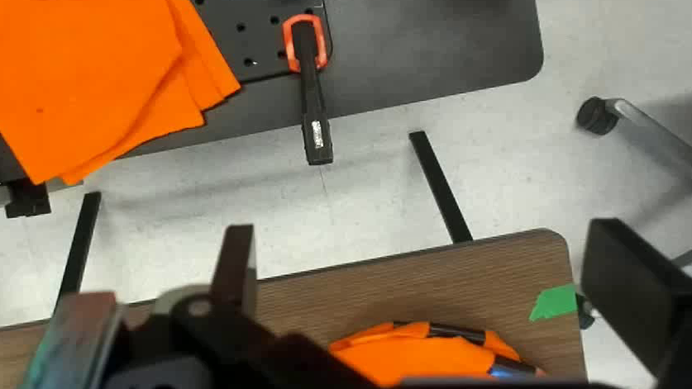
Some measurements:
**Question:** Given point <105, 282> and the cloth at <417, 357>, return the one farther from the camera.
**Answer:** Point <105, 282> lies farther out.

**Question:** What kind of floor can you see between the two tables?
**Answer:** It is a pale grey, smooth floor with some faint marks.

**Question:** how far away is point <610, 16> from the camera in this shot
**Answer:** The depth is 1.242 m.

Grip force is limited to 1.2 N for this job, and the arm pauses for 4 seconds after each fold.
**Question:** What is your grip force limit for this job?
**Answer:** 1.2 N

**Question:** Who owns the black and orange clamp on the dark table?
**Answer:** I can't tell from the photo who owns it.

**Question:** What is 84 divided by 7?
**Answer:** It's 12.

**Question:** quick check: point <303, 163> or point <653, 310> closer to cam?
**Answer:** Point <653, 310> is closer.

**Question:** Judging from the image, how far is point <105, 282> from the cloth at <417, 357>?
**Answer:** I'd say 0.950 m.

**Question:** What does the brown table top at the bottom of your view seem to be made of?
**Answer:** It seems to be made of wood or a wood-look laminate.

